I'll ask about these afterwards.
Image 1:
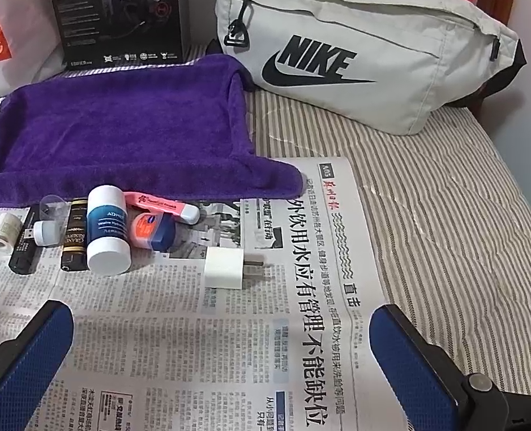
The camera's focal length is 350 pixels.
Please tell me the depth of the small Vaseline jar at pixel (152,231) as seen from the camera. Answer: 275 mm
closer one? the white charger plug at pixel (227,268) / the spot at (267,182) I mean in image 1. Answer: the white charger plug at pixel (227,268)
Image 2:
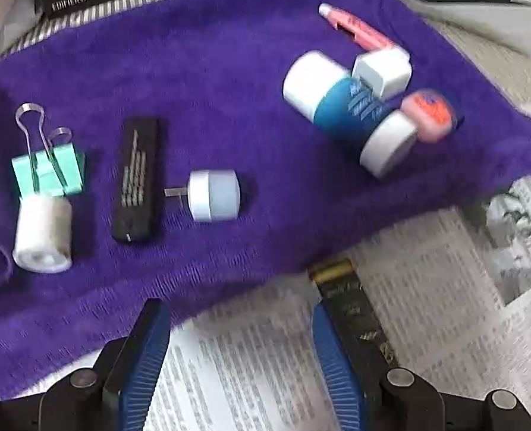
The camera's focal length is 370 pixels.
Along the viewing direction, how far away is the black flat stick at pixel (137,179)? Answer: 179 mm
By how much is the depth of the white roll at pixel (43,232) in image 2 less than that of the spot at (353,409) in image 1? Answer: 64 mm
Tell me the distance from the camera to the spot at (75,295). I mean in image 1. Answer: 248 mm
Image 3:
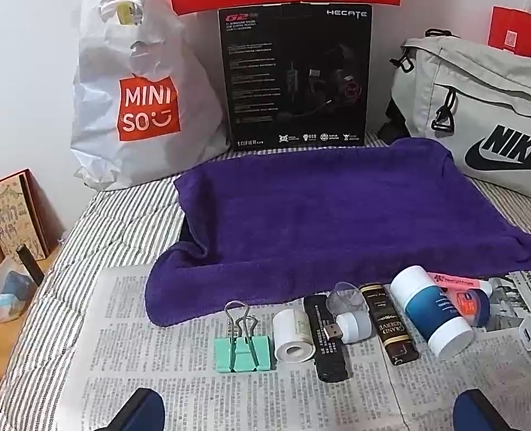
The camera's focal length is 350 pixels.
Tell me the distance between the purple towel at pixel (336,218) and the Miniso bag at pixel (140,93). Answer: 299 mm
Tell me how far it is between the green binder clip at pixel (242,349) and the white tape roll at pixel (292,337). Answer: 40 mm
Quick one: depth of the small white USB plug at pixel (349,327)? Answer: 240 mm
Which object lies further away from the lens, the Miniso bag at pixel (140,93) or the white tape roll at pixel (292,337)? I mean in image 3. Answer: the Miniso bag
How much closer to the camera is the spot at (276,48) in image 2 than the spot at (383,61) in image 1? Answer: 106 mm
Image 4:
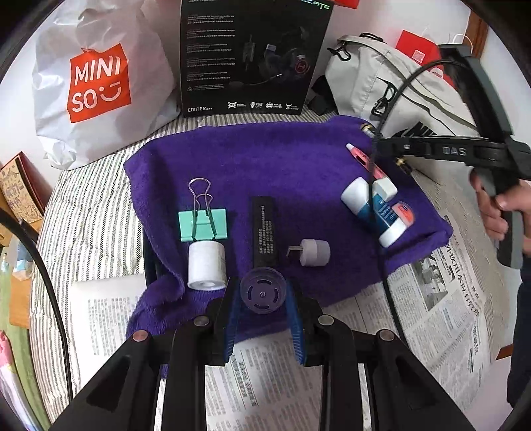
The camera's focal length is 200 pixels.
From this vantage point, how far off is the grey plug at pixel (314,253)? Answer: 160 mm
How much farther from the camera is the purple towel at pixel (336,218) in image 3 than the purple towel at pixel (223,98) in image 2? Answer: 154 mm
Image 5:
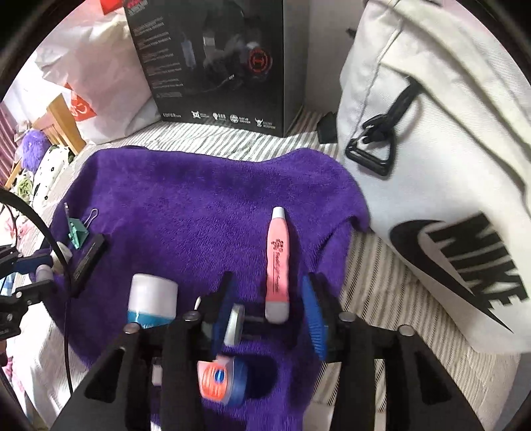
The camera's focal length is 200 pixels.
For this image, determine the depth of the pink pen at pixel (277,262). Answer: 141 mm
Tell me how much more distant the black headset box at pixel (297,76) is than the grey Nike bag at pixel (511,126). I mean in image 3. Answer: 107 mm
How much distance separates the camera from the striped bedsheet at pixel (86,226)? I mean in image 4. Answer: 168 mm
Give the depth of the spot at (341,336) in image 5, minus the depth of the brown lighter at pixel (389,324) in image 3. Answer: -177 mm
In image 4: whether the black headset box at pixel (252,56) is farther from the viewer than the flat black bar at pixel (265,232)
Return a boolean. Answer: true
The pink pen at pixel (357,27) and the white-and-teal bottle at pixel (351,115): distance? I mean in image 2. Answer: 122 mm
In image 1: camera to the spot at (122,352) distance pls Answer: 221 mm
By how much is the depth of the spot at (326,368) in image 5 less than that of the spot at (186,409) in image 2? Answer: 26 mm
